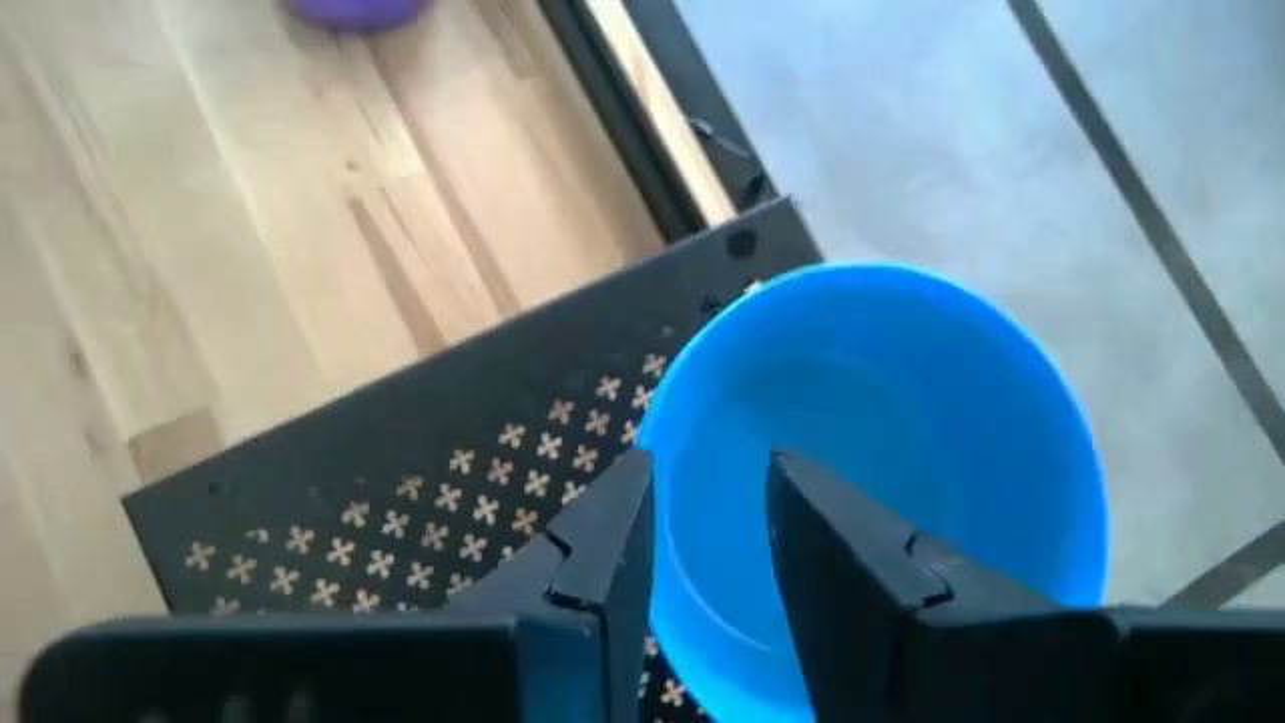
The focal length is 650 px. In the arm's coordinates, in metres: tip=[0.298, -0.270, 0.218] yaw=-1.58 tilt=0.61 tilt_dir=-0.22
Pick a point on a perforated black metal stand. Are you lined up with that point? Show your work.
Perforated black metal stand: pixel (432, 472)
Where the gripper would land if lowered straight down: (611, 503)
Offset right in the picture ≈ -0.063 m
Offset up in the picture ≈ 0.005 m
Picture right, in the arm's axes = (cos(yaw), sin(yaw)) = (cos(-1.58), sin(-1.58)) = (-0.009, -1.000)
Picture up, in the arm's axes = (-sin(yaw), cos(yaw)) = (1.000, -0.009)
Move = offset right × picture right + offset up × picture up = -0.063 × (-0.009, -1.000) + 0.005 × (1.000, -0.009) = (0.006, 0.063) m
Goal = tip + move = (0.298, -0.270) + (0.006, 0.063) = (0.304, -0.207) m
Length of the move = √(0.006² + 0.063²) = 0.063 m
Lined up (within 0.02 m)? 0.063 ≥ 0.02, so no
